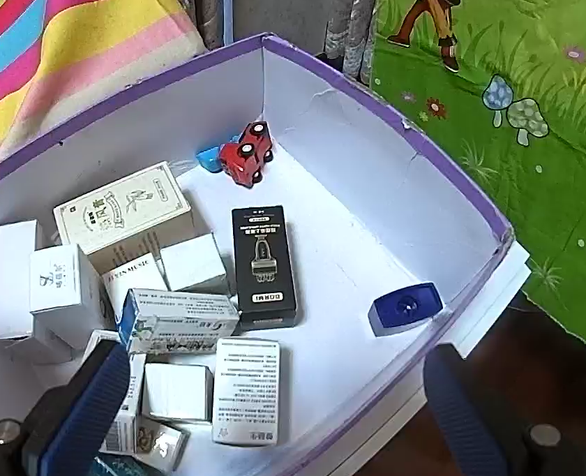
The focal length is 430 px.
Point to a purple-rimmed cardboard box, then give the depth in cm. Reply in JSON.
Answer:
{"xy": [452, 172], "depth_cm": 26.0}

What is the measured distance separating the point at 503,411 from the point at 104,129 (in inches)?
11.56

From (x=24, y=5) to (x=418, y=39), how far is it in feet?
1.556

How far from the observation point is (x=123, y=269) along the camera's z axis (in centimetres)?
28.2

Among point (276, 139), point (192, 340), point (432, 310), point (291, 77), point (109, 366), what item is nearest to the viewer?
point (109, 366)

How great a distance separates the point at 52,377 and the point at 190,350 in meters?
0.109

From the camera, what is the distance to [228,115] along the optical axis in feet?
1.176

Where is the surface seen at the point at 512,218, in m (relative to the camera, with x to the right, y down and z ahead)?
(0.304, -0.025, 0.540)

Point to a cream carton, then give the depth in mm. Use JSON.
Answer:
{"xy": [125, 206], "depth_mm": 294}

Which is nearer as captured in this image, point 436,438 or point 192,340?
point 192,340

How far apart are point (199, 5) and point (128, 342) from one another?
2.333 feet

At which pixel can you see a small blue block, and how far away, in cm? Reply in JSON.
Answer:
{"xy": [405, 308], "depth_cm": 30.2}

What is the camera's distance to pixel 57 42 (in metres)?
0.254

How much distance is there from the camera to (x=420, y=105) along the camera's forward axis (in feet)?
1.912

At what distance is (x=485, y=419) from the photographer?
7.6 cm

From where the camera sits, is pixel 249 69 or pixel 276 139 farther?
pixel 276 139

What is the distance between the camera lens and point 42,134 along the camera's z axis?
0.244 metres

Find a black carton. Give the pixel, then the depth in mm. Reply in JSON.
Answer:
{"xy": [264, 267], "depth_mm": 291}

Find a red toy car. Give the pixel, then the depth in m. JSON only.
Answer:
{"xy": [246, 153], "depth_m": 0.345}

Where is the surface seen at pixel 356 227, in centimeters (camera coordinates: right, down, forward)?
(5.4, -0.9, 36.0)

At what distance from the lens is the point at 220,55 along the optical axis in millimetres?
297

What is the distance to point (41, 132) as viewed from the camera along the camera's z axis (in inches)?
9.99
